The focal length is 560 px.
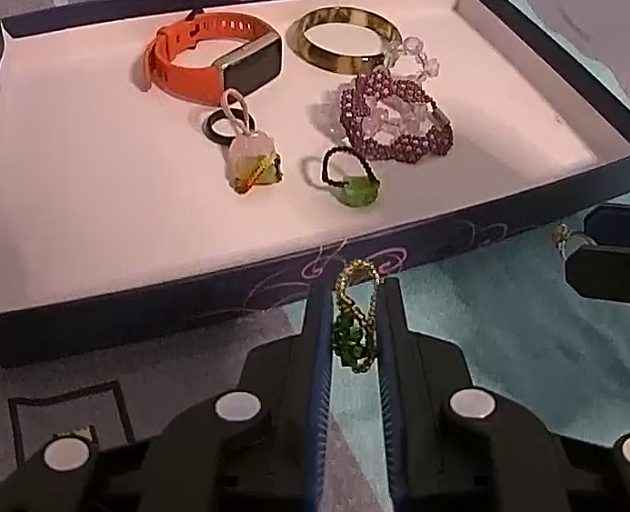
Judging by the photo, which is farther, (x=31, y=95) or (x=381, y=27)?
(x=381, y=27)

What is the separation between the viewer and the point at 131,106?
252 mm

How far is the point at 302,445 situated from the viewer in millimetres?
81

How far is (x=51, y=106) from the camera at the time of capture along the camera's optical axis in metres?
0.245

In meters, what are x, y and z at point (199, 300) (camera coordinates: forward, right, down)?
(0.176, -0.037, 0.015)

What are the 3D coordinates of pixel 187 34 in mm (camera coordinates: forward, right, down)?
(278, -70, -117)

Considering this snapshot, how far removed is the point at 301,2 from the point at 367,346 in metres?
0.244

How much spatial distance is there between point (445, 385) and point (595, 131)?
235 mm

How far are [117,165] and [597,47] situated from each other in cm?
32.3

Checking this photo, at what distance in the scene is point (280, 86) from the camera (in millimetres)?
273

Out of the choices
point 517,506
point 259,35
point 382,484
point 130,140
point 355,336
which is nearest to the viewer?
point 517,506

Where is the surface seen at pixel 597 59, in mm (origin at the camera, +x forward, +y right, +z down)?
(326, 192, -127)

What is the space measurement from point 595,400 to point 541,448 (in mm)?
134

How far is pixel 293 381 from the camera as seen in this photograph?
0.308ft

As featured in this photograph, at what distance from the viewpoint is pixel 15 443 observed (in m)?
0.155

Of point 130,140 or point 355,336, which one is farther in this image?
point 130,140

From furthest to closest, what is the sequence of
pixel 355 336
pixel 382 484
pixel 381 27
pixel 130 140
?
1. pixel 381 27
2. pixel 130 140
3. pixel 382 484
4. pixel 355 336

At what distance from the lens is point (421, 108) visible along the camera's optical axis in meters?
0.262

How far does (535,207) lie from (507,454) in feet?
0.532

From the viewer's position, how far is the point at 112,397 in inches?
6.74

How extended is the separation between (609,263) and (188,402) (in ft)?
0.451

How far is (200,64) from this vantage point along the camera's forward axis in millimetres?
278
